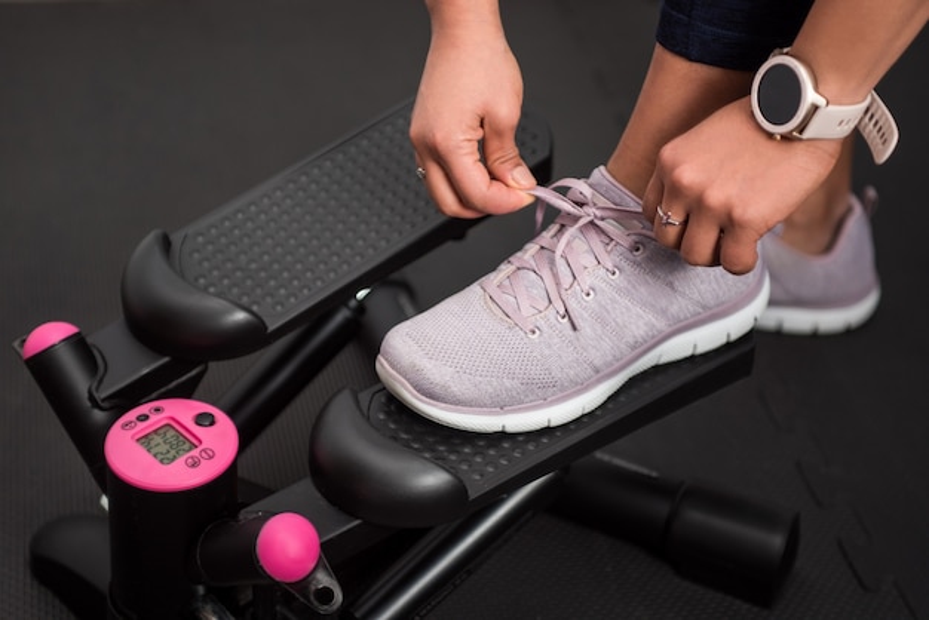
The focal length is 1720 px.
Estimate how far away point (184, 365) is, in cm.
112.1
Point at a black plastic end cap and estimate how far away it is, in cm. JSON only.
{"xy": [379, 472], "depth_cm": 99.7}
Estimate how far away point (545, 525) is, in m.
1.300
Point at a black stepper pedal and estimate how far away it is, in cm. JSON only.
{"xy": [480, 465], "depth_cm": 103.0}
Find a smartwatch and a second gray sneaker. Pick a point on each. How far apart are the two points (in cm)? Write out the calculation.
Smartwatch: at (812, 109), depth ~ 98.7 cm
Second gray sneaker: at (566, 321), depth ~ 107.6 cm
Offset in the image plane ~ 18.3 cm
Depth offset = 107.6 - 98.7 = 8.9 cm
Straight-line distance = sqrt(offset in the image plane**2 + depth offset**2) = sqrt(18.3**2 + 8.9**2) = 20.3 cm
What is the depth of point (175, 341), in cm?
110.4
